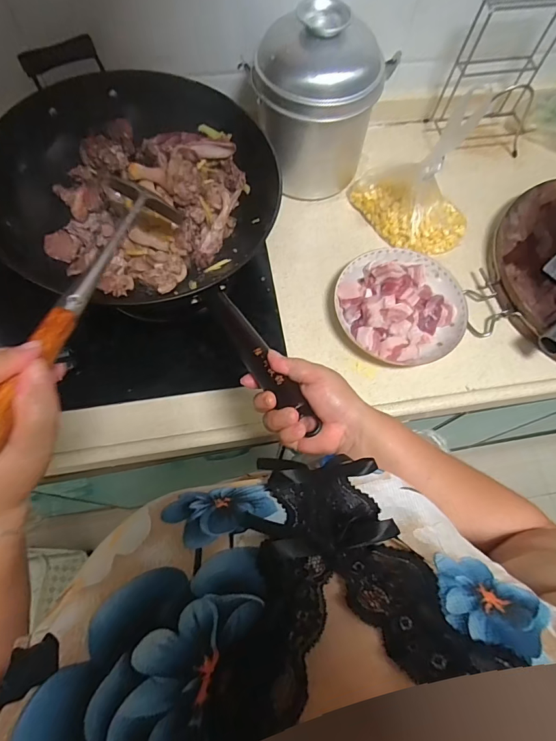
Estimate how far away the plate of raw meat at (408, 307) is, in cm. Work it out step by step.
Edges: (334, 307), (467, 307)
Physical size ≈ 20.7 cm
Size in pixels = 467 − 334 = 133 px
Focal length ≈ 410 px
Depth = focal length × physical size ÷ size in pixels = 410 × 20.7 ÷ 133 = 63.8 cm
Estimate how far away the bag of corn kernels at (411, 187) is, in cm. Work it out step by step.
Edges: (352, 206), (493, 94)
Physical size ≈ 28.1 cm
Size in pixels = √((493 − 352)² + (206 − 94)²) = 180 px
Depth = focal length × physical size ÷ size in pixels = 410 × 28.1 ÷ 180 = 64.0 cm
